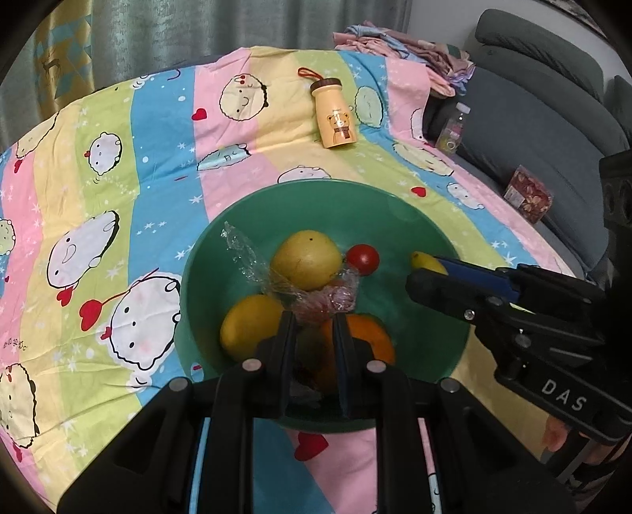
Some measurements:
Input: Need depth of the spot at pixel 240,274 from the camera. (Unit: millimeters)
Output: About 198 mm
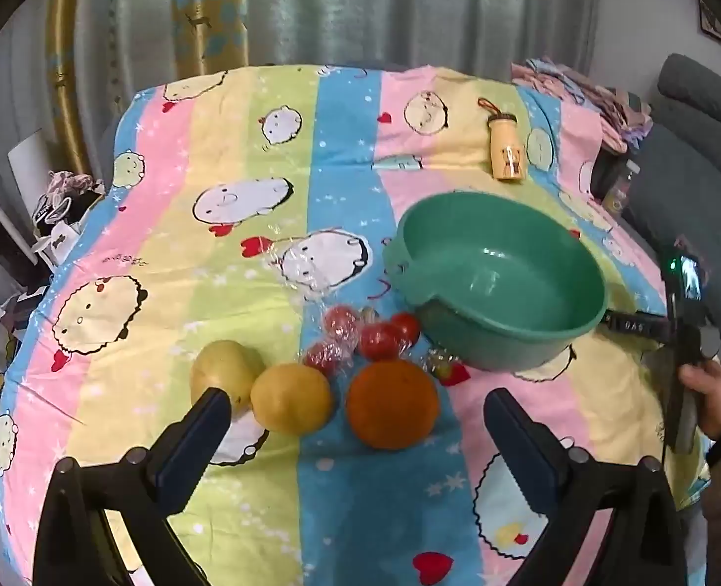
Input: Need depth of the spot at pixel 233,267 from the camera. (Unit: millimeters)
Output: About 327 mm
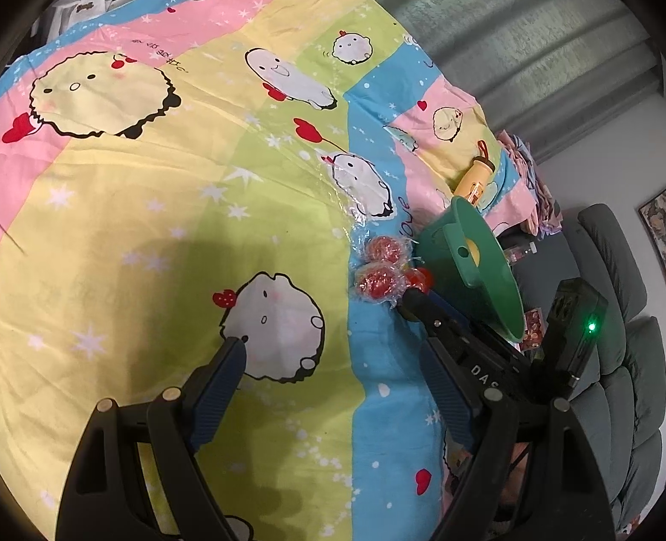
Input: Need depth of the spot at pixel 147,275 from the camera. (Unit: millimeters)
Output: About 110 mm
